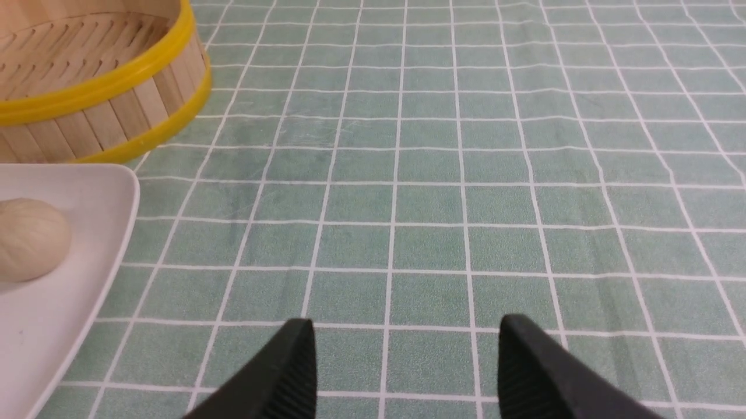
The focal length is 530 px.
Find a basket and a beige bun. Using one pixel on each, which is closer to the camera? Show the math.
Basket: at (116, 88), depth ≈ 36.6 cm
Beige bun: at (30, 238), depth ≈ 29.9 cm
Compare the depths: 29.9 < 36.6
Closer: beige bun
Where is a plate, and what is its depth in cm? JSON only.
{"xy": [87, 291], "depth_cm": 30.6}
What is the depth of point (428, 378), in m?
0.271
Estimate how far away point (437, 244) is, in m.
0.332
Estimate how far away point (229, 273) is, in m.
0.322
